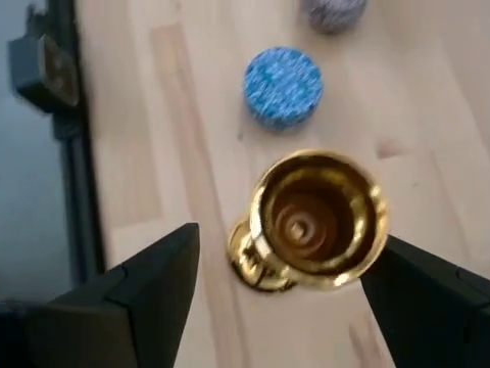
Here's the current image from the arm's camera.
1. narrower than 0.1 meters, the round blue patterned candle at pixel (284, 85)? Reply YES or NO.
YES.
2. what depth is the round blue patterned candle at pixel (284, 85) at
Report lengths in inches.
Roughly 10.1 inches from the viewpoint.
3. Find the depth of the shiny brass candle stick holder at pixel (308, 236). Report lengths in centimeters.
Approximately 9.5 centimeters.
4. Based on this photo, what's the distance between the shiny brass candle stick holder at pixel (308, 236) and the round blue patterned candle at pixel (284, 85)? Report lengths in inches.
Around 7.2 inches.
